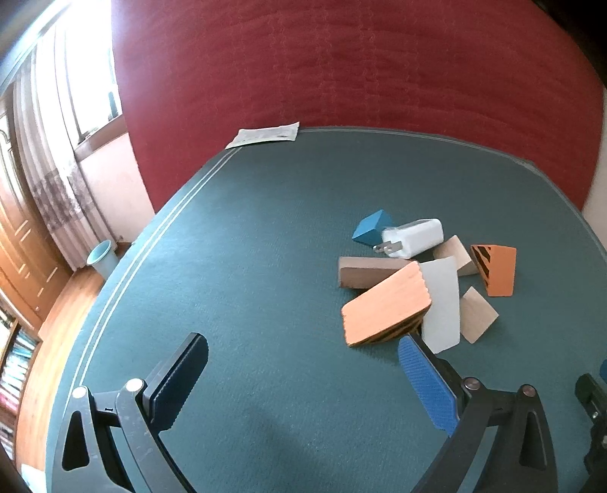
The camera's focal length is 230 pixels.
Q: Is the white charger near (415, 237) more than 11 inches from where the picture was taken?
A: No
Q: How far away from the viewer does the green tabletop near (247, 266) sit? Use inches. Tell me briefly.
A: Looks like 7.9 inches.
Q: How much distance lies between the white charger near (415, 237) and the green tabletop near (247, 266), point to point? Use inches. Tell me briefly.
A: Roughly 5.6 inches.
